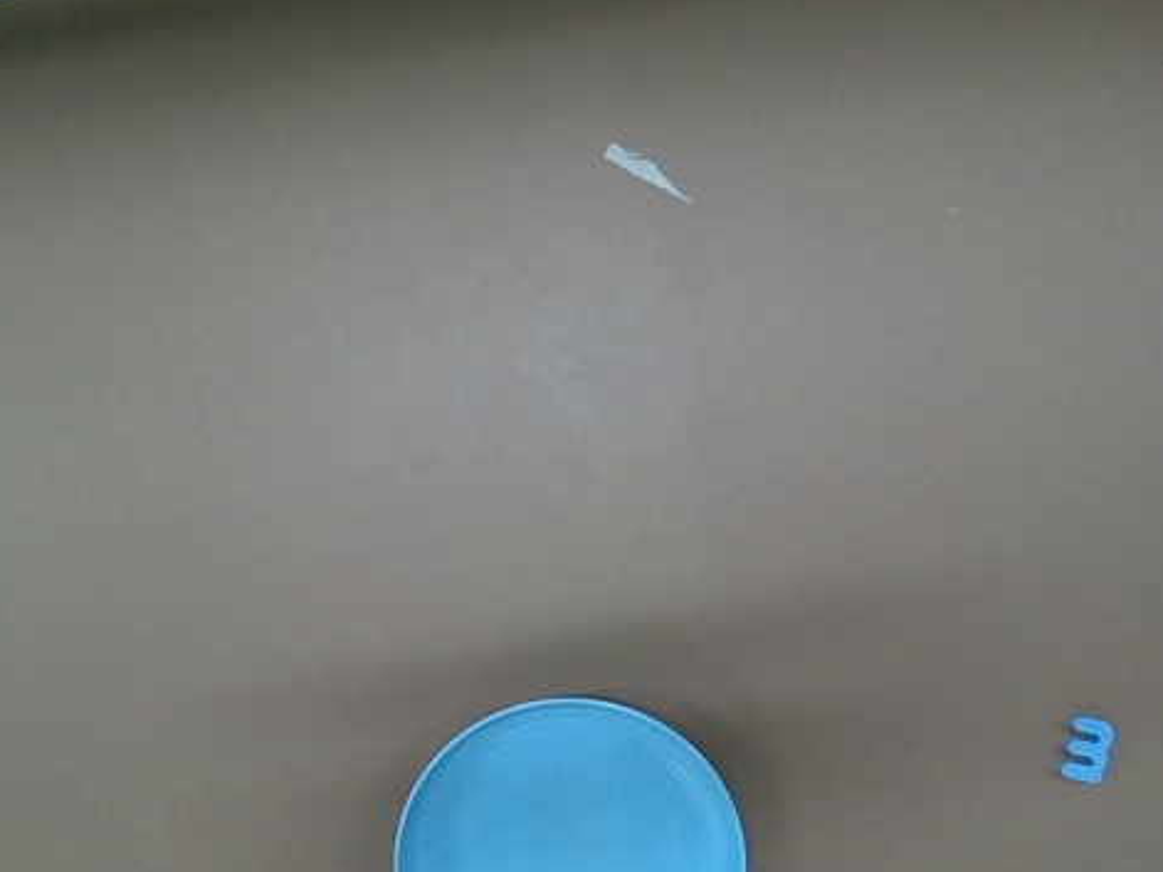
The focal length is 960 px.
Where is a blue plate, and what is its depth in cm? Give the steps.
Location: (571, 838)
Edge pixels: (396, 868), (744, 868)
Size in the image = 744 - 396 = 348 px
Physical size: about 19.7 cm
Depth = focal length * physical size / size in the image = 960 * 19.7 / 348 = 54.3 cm
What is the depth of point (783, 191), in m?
0.527
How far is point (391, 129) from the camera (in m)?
0.528
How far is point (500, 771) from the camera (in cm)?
55.0
